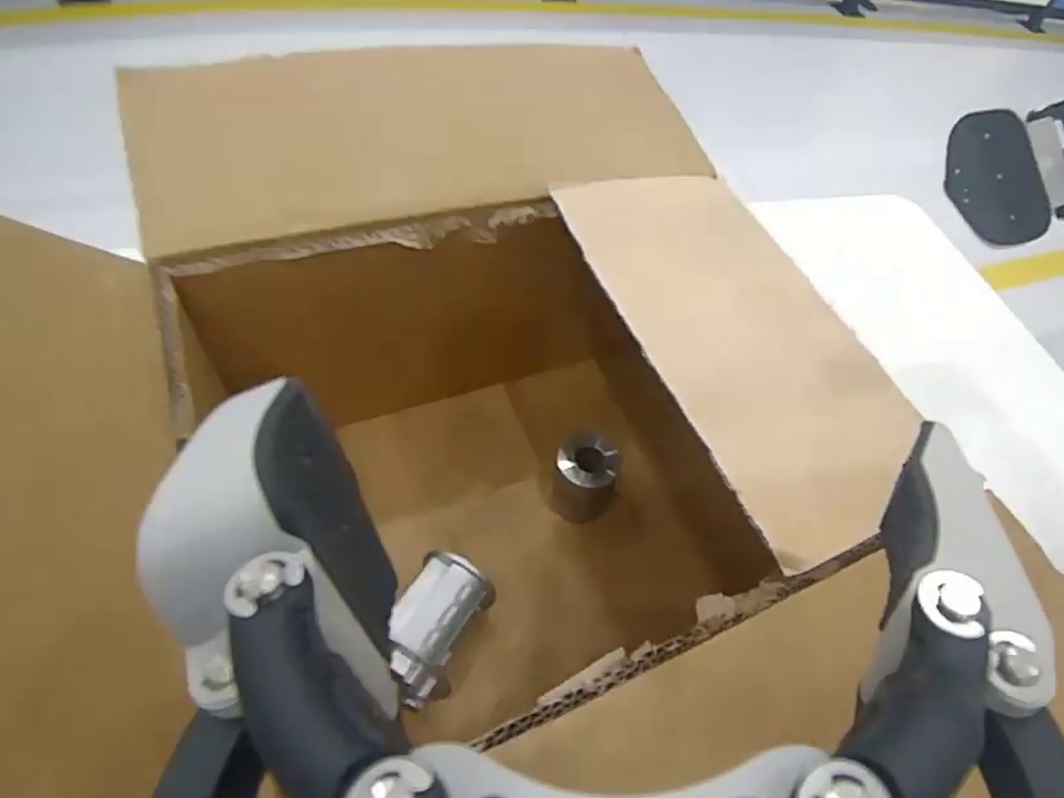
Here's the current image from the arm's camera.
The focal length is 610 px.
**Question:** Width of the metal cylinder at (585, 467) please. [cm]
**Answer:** 3.8

